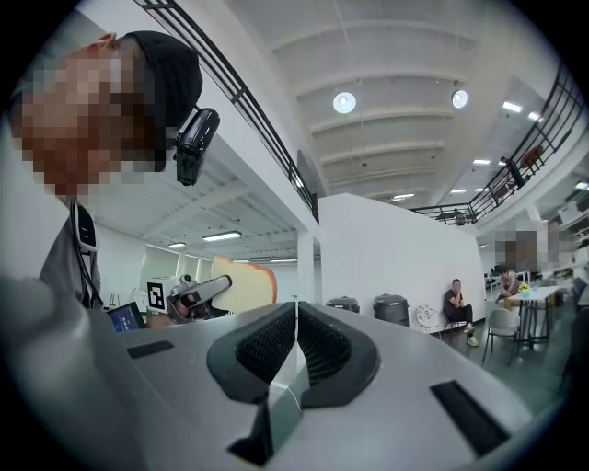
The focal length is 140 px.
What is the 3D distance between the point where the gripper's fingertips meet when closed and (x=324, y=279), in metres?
3.310

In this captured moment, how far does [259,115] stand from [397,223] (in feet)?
11.527

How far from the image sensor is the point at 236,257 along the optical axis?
21.098 feet

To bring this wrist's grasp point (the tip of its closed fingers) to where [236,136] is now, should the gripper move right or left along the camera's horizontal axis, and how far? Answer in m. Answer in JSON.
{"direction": "left", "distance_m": 0.487}

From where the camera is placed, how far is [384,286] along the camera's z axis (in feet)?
8.618

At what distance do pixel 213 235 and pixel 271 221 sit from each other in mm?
1335

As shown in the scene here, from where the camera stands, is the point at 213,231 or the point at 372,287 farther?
the point at 213,231

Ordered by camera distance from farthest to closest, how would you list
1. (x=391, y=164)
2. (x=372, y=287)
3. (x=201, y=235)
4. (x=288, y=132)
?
(x=391, y=164)
(x=201, y=235)
(x=288, y=132)
(x=372, y=287)

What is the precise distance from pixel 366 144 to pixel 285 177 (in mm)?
5054

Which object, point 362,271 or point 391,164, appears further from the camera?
point 391,164

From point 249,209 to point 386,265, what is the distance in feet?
10.020

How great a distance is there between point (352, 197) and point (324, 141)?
2.994 meters

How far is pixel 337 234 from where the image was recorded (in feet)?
11.163

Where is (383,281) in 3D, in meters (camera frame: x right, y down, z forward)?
(1.900, 1.011, 2.666)

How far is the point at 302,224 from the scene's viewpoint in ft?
7.895

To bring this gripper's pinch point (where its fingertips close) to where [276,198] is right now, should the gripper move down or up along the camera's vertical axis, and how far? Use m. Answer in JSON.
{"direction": "up", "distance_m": 0.488}

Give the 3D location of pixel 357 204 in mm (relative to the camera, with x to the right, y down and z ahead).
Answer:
(1594, -781, 3400)

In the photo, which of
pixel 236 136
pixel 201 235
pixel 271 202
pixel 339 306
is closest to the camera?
pixel 236 136

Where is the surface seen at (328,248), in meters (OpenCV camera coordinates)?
(0.791, 0.350, 3.380)

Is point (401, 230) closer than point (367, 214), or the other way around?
point (401, 230)

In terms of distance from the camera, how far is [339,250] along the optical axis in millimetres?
3265

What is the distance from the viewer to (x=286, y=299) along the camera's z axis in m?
6.047

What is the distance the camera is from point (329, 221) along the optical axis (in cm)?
359.3

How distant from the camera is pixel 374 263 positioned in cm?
285.8

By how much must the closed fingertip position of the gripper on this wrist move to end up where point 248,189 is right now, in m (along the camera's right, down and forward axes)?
(-0.536, -0.569, 1.411)

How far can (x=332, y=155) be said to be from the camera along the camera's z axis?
212.39 inches

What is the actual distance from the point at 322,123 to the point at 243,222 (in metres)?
4.381
